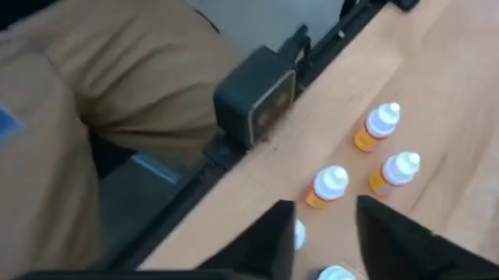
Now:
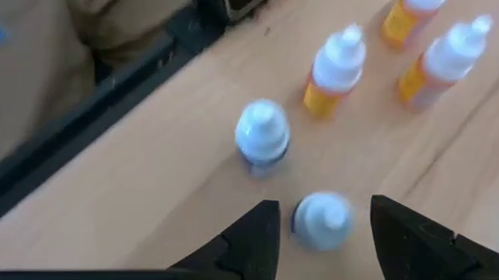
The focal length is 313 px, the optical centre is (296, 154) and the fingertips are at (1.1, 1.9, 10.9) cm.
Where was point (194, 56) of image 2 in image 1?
[226, 171]
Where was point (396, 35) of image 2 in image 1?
[364, 145]
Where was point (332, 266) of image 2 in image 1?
out of view
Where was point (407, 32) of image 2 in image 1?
[371, 145]
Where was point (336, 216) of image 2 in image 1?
out of view
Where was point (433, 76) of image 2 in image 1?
[390, 182]
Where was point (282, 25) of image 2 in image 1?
[285, 143]
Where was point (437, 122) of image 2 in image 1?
[397, 204]
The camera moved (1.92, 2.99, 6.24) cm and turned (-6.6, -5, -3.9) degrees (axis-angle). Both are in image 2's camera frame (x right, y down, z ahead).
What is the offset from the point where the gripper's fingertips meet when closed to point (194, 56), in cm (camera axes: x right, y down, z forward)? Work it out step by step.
Match in image 1: (226, 171)
Lens distortion: small
With the camera's turn undone = (226, 171) rotated by (6.6, 5, 3.9) degrees = (254, 131)
Disparity in y = 131 - 56 = 75 px
Pixels from centre = 131 - 154 = -23 px
Depth = (focal length * move down - pixels from centre * move ahead) / disparity = (313 * 2.99 - (-23) * 6.24) / 75 = (935.87 - (-143.52)) / 75 = 1079.39 / 75 = 14.4 cm
Right of the camera = (x - centre x) * depth / focal length = (194 - 296) * 14.4 / 313 = -4.7 cm
Down from the camera = (y - centre y) * depth / focal length = (56 - 154) * 14.4 / 313 = -4.5 cm
From the fingertips = (right, down, depth) - fingertips = (-4.7, -4.5, 14.4) - (1.1, 1.9, 10.9) = (-5.8, -6.4, 3.5) cm
Would the fingertips close on that exact spot? no
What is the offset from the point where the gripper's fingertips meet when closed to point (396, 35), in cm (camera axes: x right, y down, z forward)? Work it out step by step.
Match in image 1: (364, 145)
Lens distortion: small
With the camera's turn undone = (364, 145) rotated by (6.6, 5, 3.9) degrees = (396, 114)
Disparity in y = 114 - 35 = 79 px
Pixels from centre = 114 - 154 = -40 px
Depth = (focal length * move down - pixels from centre * move ahead) / disparity = (313 * 2.99 - (-40) * 6.24) / 79 = (935.87 - (-249.6)) / 79 = 1185.47 / 79 = 15.0 cm
Right of the camera = (x - centre x) * depth / focal length = (396 - 296) * 15.0 / 313 = 4.8 cm
Down from the camera = (y - centre y) * depth / focal length = (35 - 154) * 15.0 / 313 = -5.7 cm
From the fingertips = (right, down, depth) - fingertips = (4.8, -5.7, 15.0) - (1.1, 1.9, 10.9) = (3.7, -7.6, 4.1) cm
Would the fingertips close on that exact spot? no
